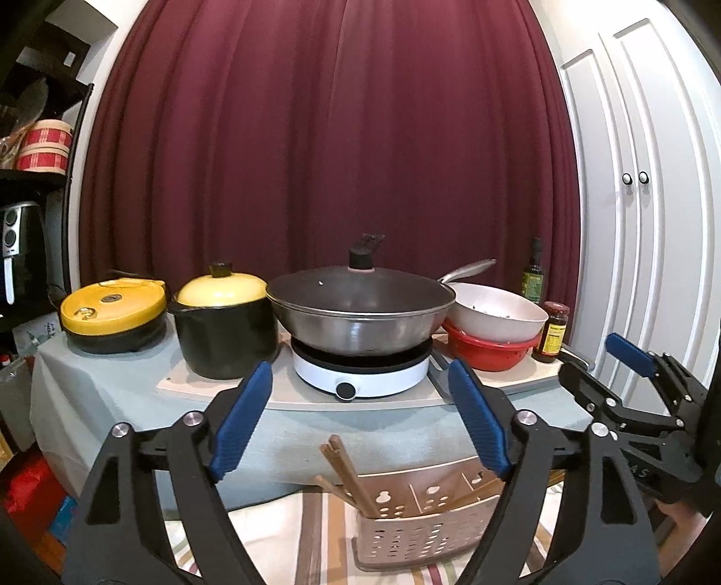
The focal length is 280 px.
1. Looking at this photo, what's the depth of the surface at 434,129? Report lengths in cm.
75.3
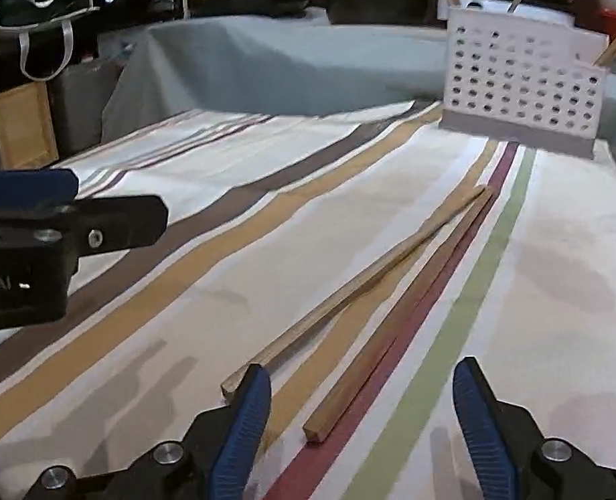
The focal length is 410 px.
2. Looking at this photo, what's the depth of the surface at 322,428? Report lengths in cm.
12.9
